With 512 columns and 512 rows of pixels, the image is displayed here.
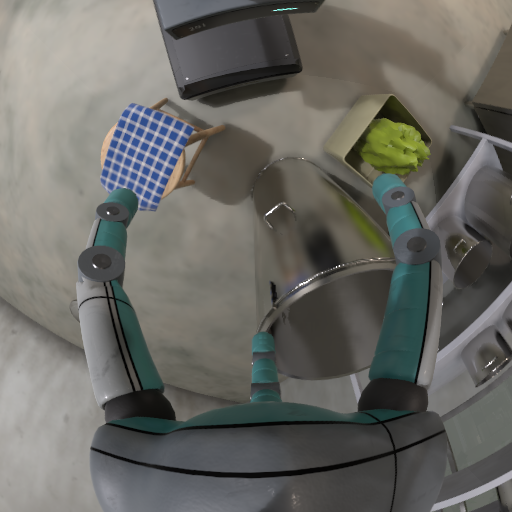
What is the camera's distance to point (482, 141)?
0.659m

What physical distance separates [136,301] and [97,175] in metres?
0.947

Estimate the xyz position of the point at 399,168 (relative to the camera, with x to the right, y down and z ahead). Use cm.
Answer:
(53.2, -32.4, 71.0)

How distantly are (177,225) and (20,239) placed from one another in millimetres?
1483

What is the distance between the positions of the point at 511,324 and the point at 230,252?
141.7cm

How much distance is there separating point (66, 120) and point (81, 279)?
1438 millimetres

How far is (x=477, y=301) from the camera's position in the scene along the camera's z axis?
95.1 centimetres

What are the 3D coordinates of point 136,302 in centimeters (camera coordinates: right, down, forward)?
(-89.3, 34.8, 156.6)

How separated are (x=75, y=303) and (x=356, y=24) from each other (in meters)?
2.673

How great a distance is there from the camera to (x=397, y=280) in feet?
0.206

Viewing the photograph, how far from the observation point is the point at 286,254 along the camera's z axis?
0.459m

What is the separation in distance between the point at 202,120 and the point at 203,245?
2.226 feet

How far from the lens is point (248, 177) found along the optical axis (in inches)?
42.98

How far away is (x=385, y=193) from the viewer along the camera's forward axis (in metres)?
0.095

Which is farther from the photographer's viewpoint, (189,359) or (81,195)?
(189,359)

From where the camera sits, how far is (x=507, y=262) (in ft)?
2.685

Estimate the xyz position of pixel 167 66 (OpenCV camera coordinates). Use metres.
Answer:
(-0.399, -0.855, 0.755)

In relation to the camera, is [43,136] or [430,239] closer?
[430,239]

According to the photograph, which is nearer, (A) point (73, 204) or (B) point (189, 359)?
(A) point (73, 204)

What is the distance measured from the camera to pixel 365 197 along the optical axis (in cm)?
115.5

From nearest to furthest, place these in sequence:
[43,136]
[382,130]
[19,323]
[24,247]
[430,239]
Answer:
1. [430,239]
2. [382,130]
3. [43,136]
4. [24,247]
5. [19,323]

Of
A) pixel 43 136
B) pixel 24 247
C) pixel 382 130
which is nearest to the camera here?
pixel 382 130

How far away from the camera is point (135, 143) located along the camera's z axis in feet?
1.861
